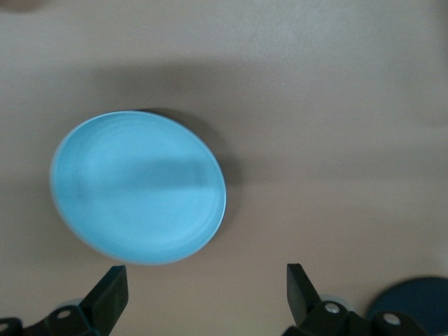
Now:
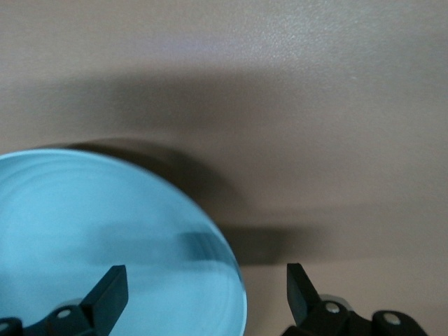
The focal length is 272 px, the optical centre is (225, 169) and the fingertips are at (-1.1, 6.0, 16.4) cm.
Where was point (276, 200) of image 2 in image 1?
[244, 145]
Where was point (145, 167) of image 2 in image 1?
[177, 122]
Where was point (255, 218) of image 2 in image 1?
[233, 154]
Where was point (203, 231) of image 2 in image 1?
[205, 160]
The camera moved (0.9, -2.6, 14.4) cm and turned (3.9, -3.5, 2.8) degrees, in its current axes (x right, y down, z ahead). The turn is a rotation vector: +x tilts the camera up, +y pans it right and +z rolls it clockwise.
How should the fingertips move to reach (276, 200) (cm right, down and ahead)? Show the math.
Match in image 1: (244, 145)
Lens distortion: small
Without the rotation = (244, 145) rotated by (-3.9, 3.5, -2.8) degrees = (260, 162)
Disparity in y = 162 - 200 = -38 px
Pixels from centre = 162 - 169 = -7 px
Depth = (focal length × move down - pixels from centre × move ahead) / disparity = (272 × (-2.6) - (-7) × 14.4) / (-38) = (-707.2 - (-100.8)) / (-38) = -606.4 / (-38) = 16.0 cm
Right of the camera = (x - centre x) × depth / focal length = (276 - 225) × 16.0 / 272 = 3.0 cm
Down from the camera = (y - centre y) × depth / focal length = (200 - 169) × 16.0 / 272 = 1.8 cm
Offset = (right, down, depth) - fingertips = (3.0, 1.8, 16.0) - (-1.1, 6.0, 16.4) = (4.1, -4.2, -0.4) cm
Between the fingers? no
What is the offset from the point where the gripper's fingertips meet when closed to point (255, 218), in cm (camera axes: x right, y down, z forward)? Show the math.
Match in image 1: (233, 154)
Lens distortion: small
Without the rotation = (233, 154) rotated by (-3.9, 3.5, -2.8) degrees = (249, 172)
Disparity in y = 172 - 218 = -46 px
Pixels from centre = 172 - 169 = 3 px
Depth = (focal length × move down - pixels from centre × move ahead) / disparity = (272 × (-2.6) - 3 × 14.4) / (-46) = (-707.2 - 43.2) / (-46) = -750.4 / (-46) = 16.3 cm
Right of the camera = (x - centre x) × depth / focal length = (255 - 225) × 16.3 / 272 = 1.8 cm
Down from the camera = (y - centre y) × depth / focal length = (218 - 169) × 16.3 / 272 = 2.9 cm
Offset = (right, down, depth) - fingertips = (1.8, 2.9, 16.3) - (-1.1, 6.0, 16.4) = (2.9, -3.1, -0.1) cm
Between the fingers? no
